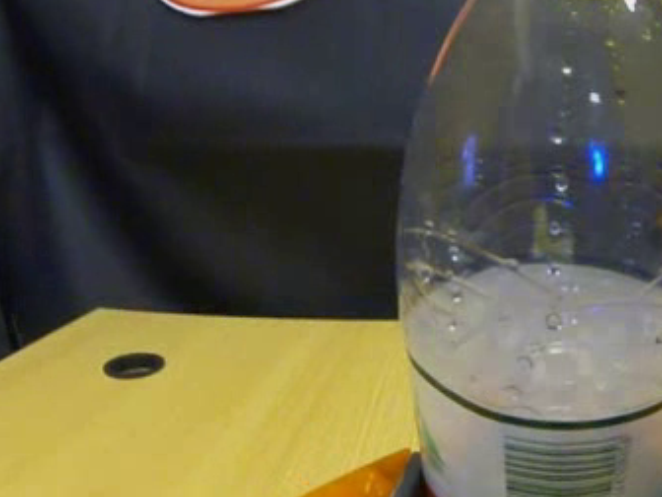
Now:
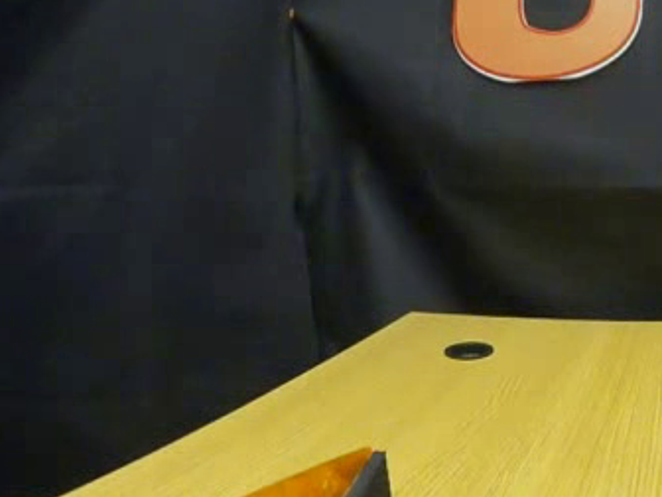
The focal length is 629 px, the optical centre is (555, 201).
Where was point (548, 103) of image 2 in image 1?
[248, 41]
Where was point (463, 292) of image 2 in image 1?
[164, 282]
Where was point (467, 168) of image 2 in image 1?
[147, 128]
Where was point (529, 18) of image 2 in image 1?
out of view
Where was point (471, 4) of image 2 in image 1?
out of view
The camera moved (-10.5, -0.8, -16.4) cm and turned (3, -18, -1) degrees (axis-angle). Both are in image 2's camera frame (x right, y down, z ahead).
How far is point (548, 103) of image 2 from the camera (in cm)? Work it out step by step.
In image 1: (248, 41)
Lens distortion: too large to triangulate
Estimated depth ≈ 75.4 cm
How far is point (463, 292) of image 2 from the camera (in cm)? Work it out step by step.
In image 1: (164, 282)
Lens distortion: too large to triangulate
Estimated depth ≈ 83.0 cm
